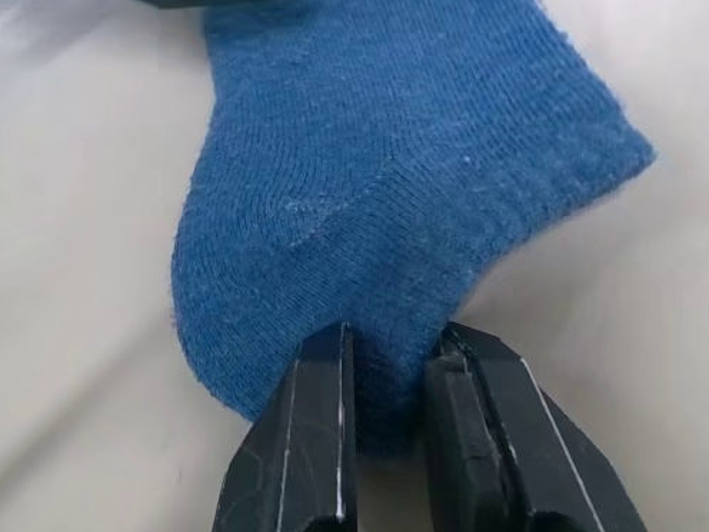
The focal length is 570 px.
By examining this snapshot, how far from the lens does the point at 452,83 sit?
4.48 inches

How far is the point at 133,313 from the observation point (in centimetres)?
11.9

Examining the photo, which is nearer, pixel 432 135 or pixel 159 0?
pixel 432 135

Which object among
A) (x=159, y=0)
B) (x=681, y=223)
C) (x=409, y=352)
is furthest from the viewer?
(x=159, y=0)

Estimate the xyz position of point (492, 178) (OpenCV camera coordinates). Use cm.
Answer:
(2.4, -1.5, 9.8)

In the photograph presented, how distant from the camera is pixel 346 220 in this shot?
0.102 meters

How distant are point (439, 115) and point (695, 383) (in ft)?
0.216

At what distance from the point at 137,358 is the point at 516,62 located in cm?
9.6

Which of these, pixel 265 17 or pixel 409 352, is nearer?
pixel 409 352

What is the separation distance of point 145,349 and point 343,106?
65mm

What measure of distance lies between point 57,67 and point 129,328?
0.096 m

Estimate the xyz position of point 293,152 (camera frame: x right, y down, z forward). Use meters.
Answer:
(-0.012, -0.023, 0.114)

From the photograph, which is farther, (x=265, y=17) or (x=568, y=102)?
(x=265, y=17)

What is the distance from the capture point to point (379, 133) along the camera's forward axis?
0.361 ft

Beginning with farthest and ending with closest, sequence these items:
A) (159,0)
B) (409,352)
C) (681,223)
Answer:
(159,0)
(681,223)
(409,352)

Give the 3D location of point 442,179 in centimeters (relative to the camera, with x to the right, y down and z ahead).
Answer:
(1.5, -1.5, 9.9)

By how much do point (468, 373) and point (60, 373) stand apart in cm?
8.6

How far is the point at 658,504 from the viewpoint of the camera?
87 mm

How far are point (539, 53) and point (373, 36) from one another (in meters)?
0.037

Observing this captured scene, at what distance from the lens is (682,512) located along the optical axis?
87 mm

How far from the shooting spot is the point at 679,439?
0.303 feet

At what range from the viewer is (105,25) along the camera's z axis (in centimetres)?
17.2

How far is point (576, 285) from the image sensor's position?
104mm
